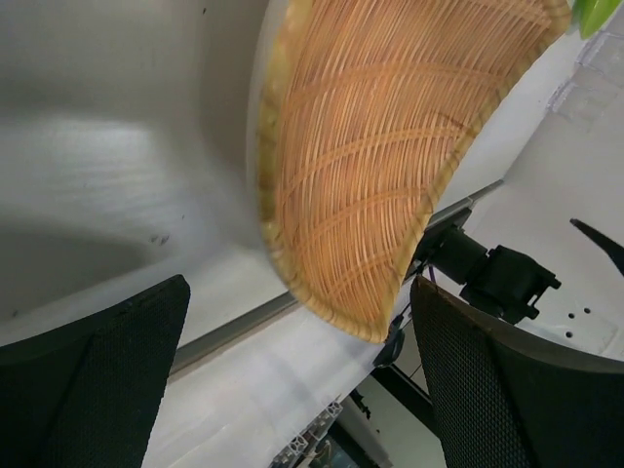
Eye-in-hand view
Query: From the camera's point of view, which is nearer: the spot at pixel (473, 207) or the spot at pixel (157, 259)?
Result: The spot at pixel (157, 259).
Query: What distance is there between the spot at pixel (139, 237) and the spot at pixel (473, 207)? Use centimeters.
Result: 57.0 centimetres.
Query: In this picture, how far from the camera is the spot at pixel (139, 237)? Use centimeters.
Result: 13.3 centimetres.
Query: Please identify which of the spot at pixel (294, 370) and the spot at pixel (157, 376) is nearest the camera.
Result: The spot at pixel (157, 376).
